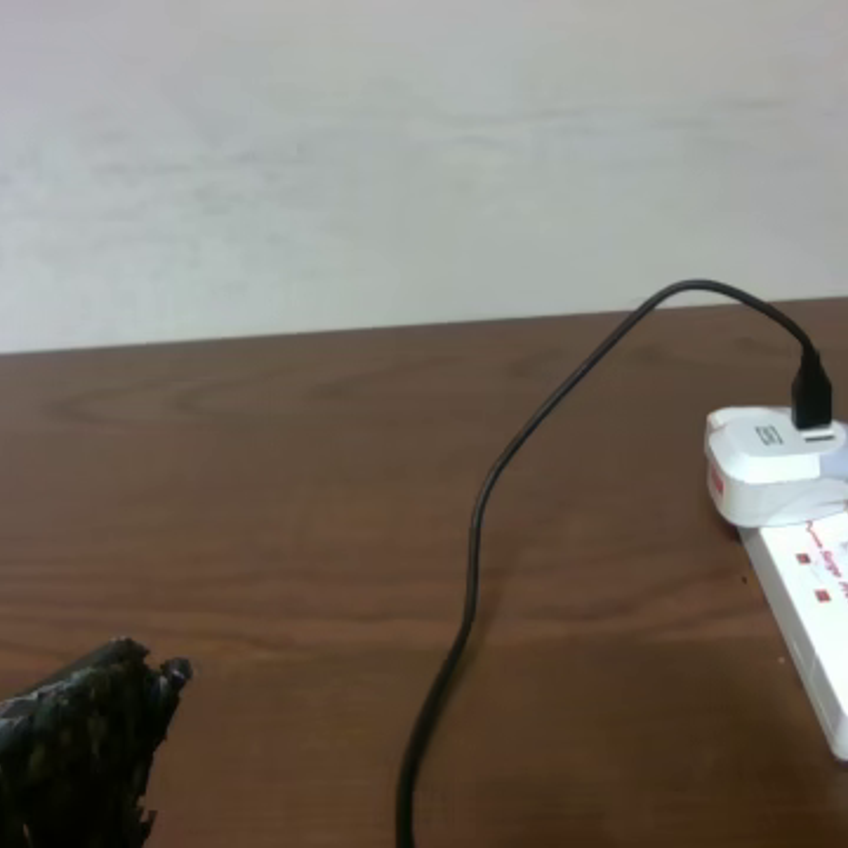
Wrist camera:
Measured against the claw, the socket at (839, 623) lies right.
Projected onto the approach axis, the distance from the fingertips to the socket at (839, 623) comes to 163 mm.
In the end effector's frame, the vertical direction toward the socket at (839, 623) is down.
